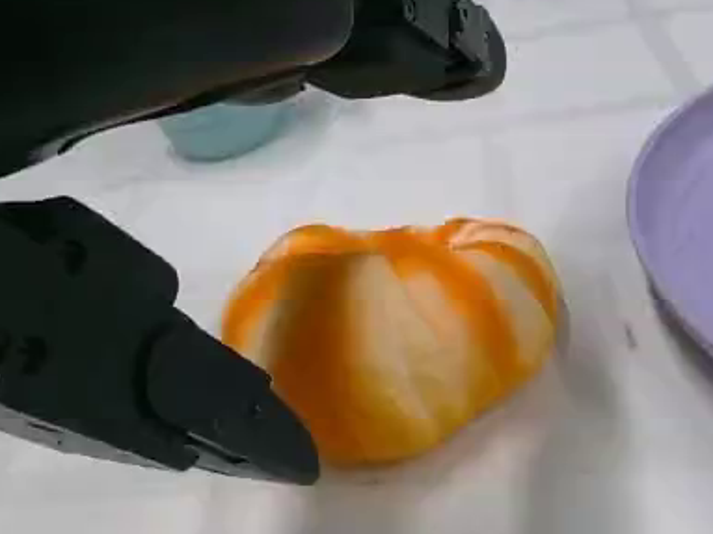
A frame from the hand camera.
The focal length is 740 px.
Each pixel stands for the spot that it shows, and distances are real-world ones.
(1) The point at 391,133 from the point at 261,201, distance?
Solution: ~7.5cm
(2) What distance is the point at 179,512 from the camera at?
Solution: ~22.5cm
(3) Estimate how far from the lens the point at 483,467 is.
Solution: ~21.1cm
(4) Does the camera see the point at 261,201 at a greater distance than the point at 363,333? Reply YES or NO.
Solution: YES
(5) What depth does the camera see the point at 391,133 at?
Solution: ~36.7cm
(6) How much distance separates the camera from the point at 434,497?
Solution: ~20.7cm
(7) What's the z-distance of the point at 289,505 from the camera?
Solution: ~21.7cm
(8) Please give distance of the point at 289,505 from the point at 483,467.
Solution: ~5.7cm
